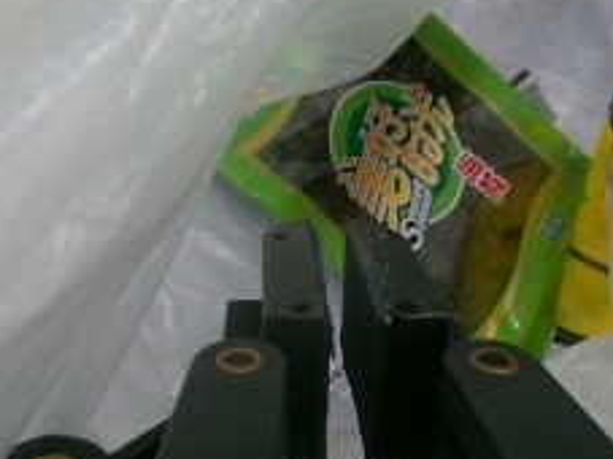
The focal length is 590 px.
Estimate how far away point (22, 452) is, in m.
0.064
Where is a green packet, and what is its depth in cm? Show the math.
Location: (419, 147)
Edge pixels: (322, 92), (558, 282)
Apparent size = sqrt((558 - 322)^2 + (282 - 92)^2) = 303 px
Actual size: about 10.3 cm
Distance from the camera = focal length * actual size / apparent size = 590 * 10.3 / 303 = 20.1 cm
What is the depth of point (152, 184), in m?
0.172
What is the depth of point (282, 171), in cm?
17.3
